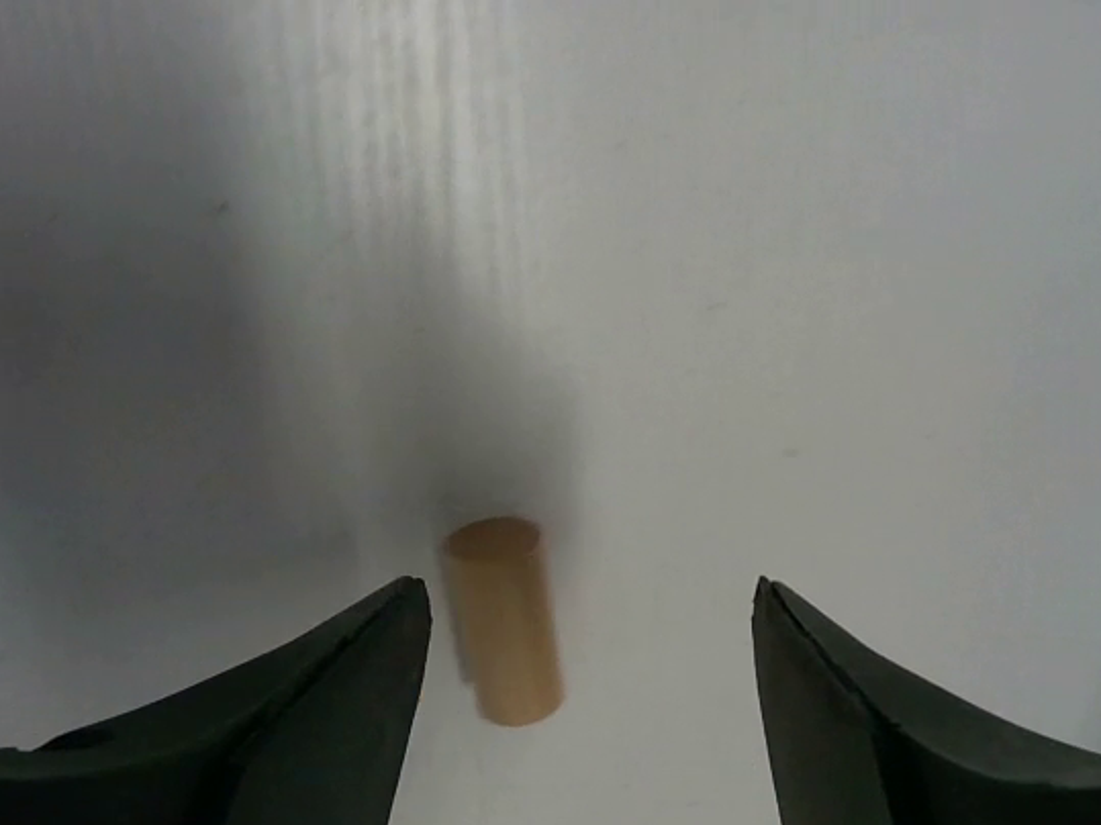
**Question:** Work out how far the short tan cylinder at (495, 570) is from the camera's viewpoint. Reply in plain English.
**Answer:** Somewhere near 19.1 centimetres.

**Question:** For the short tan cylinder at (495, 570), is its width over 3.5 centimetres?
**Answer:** no

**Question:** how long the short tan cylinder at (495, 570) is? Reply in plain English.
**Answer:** Looks like 5.4 centimetres.

